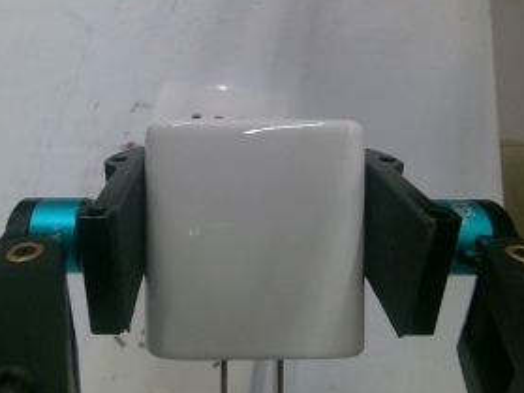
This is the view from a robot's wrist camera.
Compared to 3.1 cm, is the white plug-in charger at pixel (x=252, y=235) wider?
yes
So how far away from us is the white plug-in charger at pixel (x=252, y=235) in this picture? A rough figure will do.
approx. 9 cm
